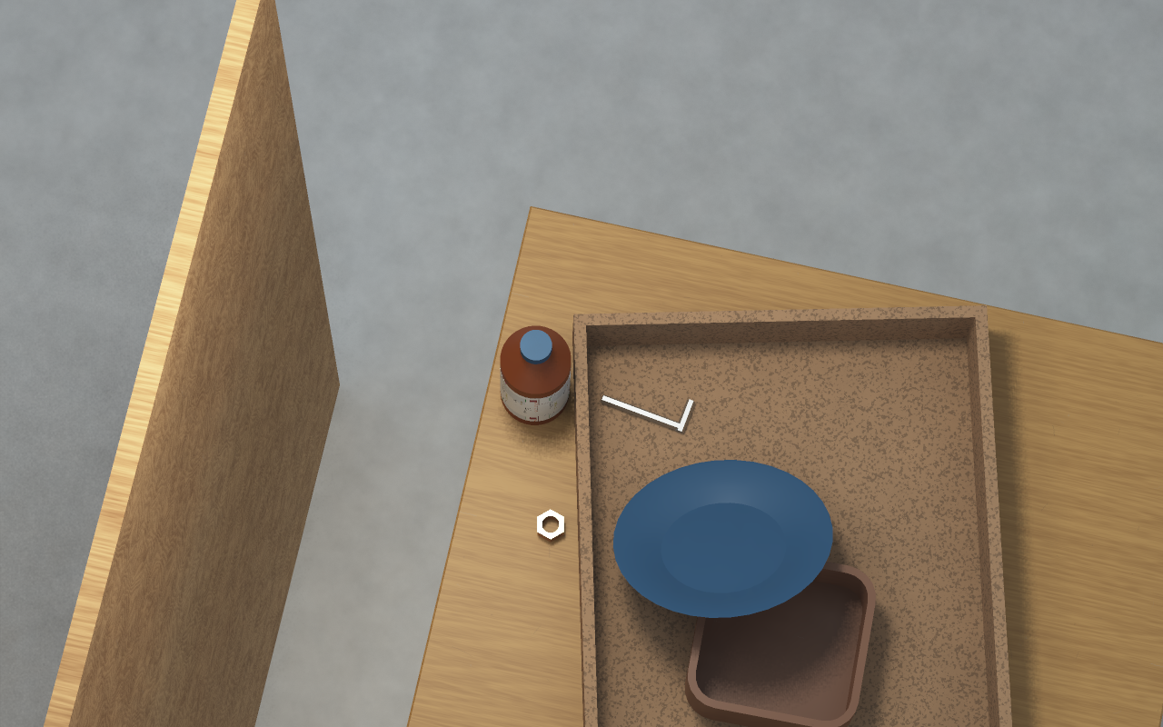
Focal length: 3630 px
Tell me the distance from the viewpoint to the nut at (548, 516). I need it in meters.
3.51 m
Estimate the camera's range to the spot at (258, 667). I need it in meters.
4.26 m
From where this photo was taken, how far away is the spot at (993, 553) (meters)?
3.44 m
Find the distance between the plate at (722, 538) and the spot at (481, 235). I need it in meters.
1.16 m
